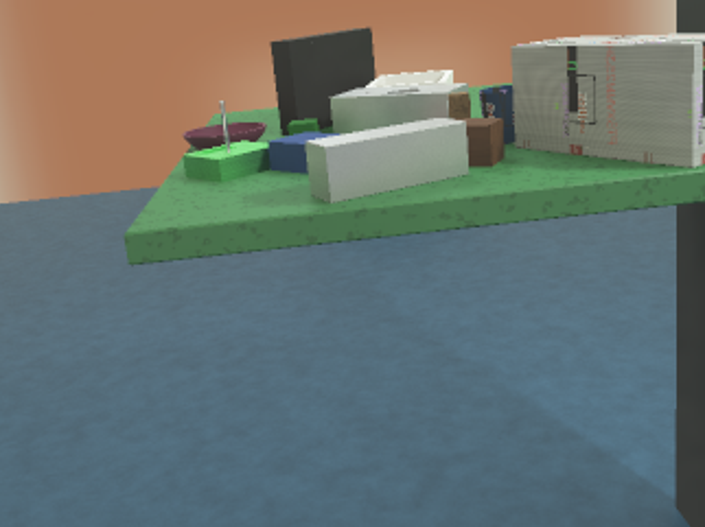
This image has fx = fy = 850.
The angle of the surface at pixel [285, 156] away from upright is 0°.
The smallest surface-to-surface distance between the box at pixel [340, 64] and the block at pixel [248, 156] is 0.17 m.
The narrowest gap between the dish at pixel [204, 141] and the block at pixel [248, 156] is 0.08 m.
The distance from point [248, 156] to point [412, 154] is 0.22 m.
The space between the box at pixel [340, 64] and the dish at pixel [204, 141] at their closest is 0.03 m.
